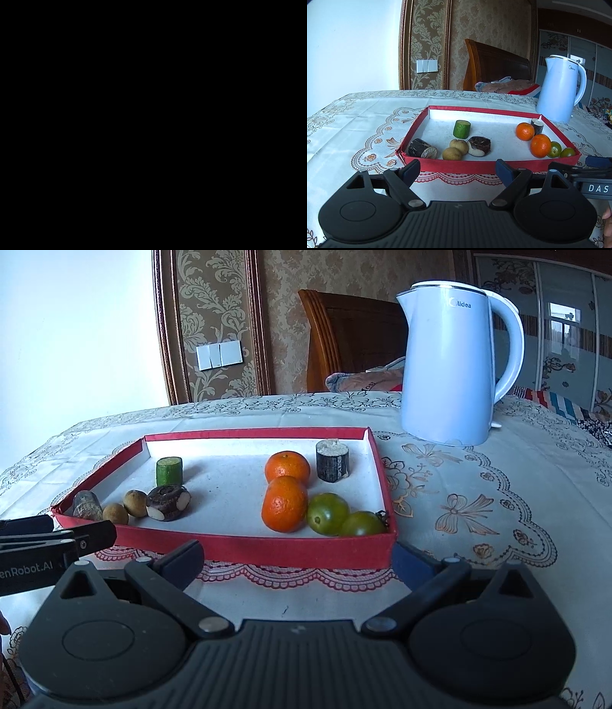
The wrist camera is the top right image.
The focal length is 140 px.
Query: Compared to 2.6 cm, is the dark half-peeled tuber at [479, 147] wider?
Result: Yes
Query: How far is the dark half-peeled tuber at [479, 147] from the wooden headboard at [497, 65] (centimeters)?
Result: 148.8
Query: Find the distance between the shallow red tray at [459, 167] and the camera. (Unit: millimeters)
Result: 190
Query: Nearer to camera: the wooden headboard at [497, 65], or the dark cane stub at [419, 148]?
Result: dark cane stub
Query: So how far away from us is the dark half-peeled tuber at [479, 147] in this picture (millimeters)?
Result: 231
